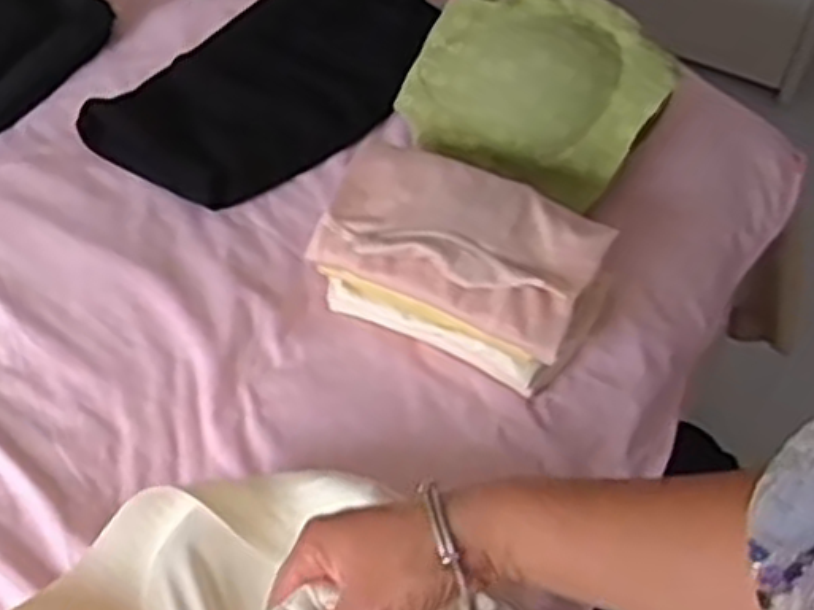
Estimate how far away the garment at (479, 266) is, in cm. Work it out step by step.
Edges: (336, 190), (583, 294)
Real size ≈ 18.5 cm
Size in pixels = √((583 − 336)² + (294 − 190)²) = 268 px
Focal length ≈ 1000 px
Depth = focal length × real size ÷ size in pixels = 1000 × 18.5 ÷ 268 = 69.0 cm
